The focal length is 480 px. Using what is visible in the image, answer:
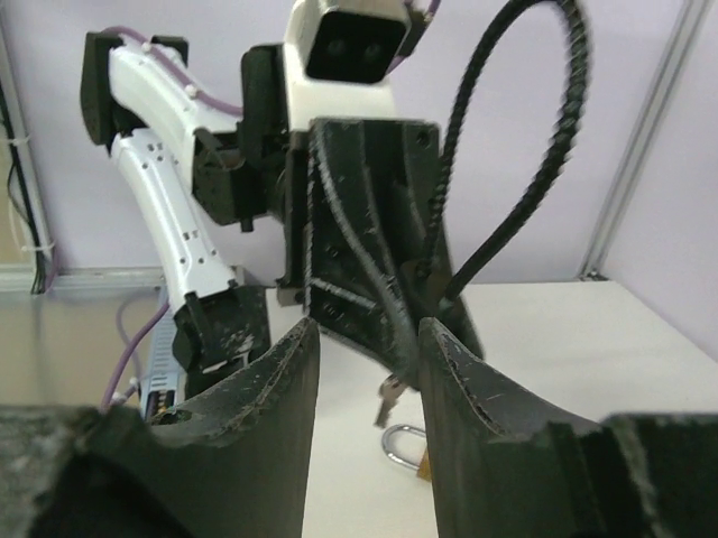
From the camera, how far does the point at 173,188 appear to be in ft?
1.66

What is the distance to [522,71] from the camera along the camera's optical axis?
0.79 meters

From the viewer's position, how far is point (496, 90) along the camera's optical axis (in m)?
0.80

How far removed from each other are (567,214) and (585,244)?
99 millimetres

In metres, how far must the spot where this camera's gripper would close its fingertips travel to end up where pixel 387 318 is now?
0.05

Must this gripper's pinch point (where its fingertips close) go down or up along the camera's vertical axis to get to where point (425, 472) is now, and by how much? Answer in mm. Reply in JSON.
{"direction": "down", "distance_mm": 202}

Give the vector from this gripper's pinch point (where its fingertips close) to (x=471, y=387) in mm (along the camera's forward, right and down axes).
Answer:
(-61, 18, 4)

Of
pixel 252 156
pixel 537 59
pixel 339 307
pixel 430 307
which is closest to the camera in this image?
pixel 430 307

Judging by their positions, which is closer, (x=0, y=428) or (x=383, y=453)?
(x=0, y=428)

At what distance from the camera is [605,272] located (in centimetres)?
101.8

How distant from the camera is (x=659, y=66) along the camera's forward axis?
83.7 centimetres

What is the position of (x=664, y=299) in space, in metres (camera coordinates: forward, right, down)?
(0.876, 0.567, 0.057)

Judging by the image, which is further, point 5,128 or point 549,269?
point 549,269

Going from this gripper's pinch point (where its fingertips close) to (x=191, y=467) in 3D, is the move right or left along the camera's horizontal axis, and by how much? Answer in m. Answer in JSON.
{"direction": "left", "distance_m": 0.019}

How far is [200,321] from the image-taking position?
18.81 inches

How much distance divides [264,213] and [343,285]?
0.15 m

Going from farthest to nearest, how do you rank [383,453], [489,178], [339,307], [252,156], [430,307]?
[489,178] → [383,453] → [252,156] → [339,307] → [430,307]

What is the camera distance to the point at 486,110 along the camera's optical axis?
2.666 feet

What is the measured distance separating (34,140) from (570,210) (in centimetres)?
92.7

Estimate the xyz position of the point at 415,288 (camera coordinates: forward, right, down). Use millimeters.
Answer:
(197, 23, 8)

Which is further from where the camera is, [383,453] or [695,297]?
[695,297]

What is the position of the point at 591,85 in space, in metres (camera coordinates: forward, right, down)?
(0.830, 0.407, -0.321)

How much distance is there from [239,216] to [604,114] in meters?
0.79

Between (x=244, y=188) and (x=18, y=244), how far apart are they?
23.76 inches

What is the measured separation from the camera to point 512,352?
0.72 meters

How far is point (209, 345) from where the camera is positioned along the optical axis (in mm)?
479

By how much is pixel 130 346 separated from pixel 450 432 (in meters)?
0.64
